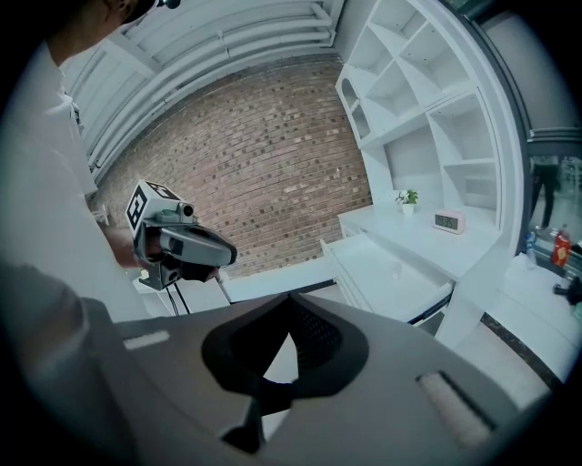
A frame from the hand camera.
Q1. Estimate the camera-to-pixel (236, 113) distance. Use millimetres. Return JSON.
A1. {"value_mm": 1033}

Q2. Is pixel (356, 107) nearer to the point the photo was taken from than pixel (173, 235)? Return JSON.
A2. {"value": false}

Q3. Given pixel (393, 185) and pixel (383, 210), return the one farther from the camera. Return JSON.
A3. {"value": "pixel (393, 185)"}

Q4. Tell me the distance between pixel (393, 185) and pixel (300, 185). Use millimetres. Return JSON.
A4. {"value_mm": 888}

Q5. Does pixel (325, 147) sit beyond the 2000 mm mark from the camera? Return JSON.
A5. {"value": false}

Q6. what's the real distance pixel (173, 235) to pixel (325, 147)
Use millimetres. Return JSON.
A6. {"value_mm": 1340}

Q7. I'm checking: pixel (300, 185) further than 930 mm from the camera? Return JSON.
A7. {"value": true}

